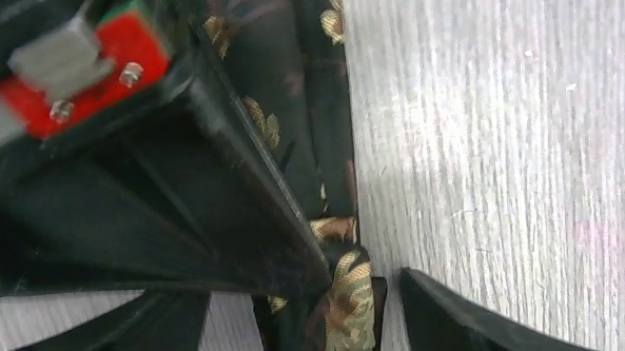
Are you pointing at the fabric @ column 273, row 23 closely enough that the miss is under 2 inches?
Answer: nope
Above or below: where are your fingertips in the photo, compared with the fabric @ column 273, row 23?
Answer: below
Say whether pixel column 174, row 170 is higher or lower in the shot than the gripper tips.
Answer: higher
